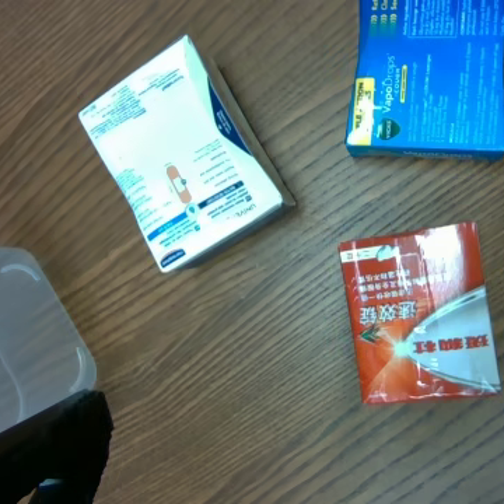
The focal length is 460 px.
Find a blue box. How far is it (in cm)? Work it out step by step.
Position in the image: (427, 111)
Endpoints: (356, 75), (503, 79)
Span in the image = √((503 − 356)² + (79 − 75)²) = 147 px
Physical span ≈ 7.3 cm
Depth = focal length × physical span / span in the image = 460 × 7.3 / 147 = 22.8 cm
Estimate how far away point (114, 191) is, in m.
0.301
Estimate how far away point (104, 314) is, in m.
0.301
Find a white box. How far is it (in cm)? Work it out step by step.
Position in the image: (172, 137)
Endpoints: (133, 74), (229, 238)
Span in the image = √((229 − 133)² + (238 − 74)²) = 190 px
Physical span ≈ 11.0 cm
Depth = focal length × physical span / span in the image = 460 × 11.0 / 190 = 26.6 cm
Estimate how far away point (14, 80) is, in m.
0.317
